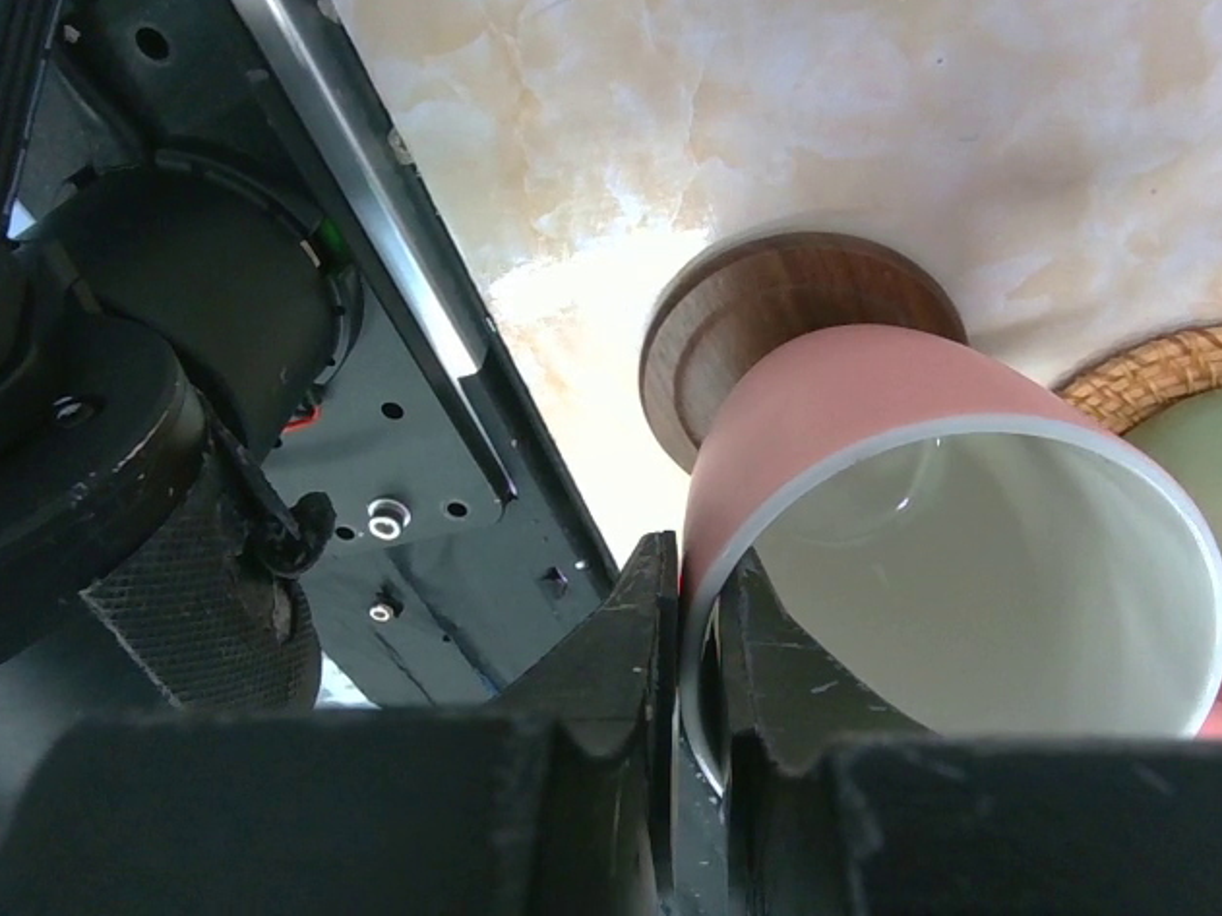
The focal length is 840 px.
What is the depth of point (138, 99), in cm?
18.2
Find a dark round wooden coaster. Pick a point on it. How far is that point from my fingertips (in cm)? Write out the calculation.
Where the fingertips would meet: at (697, 560), depth ≈ 14.9 cm
Dark round wooden coaster: at (775, 320), depth ≈ 21.5 cm
Ahead = object depth - fingertip depth = 21.5 - 14.9 = 6.6 cm
Right of the fingertips ≈ 2.0 cm
Down from the fingertips ≈ -5.3 cm
Straight-line distance = √(ahead² + right² + down²) = √(6.6² + 2.0² + (-5.3)²) = 8.7 cm
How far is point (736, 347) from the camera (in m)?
0.221
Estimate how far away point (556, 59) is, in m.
0.181
